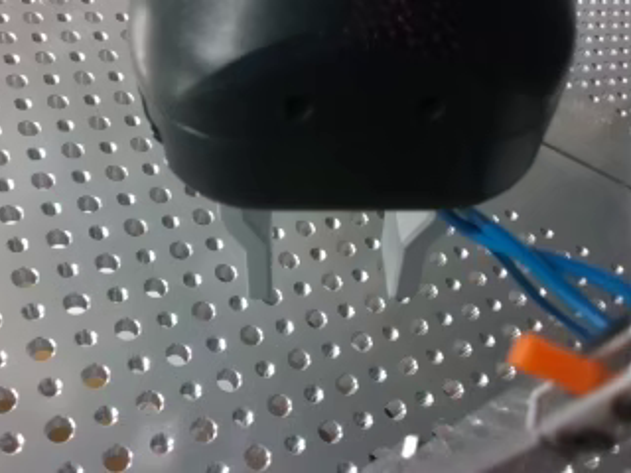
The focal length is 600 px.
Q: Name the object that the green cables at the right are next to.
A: The cables at the right are blue, not green, and they are next to an orange piece.
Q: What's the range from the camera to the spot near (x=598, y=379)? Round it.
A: roughly 5 centimetres
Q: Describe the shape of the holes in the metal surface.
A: Round
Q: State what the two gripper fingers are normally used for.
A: They are normally used to grasp and hold objects.
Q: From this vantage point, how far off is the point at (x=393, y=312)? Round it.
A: roughly 25 centimetres
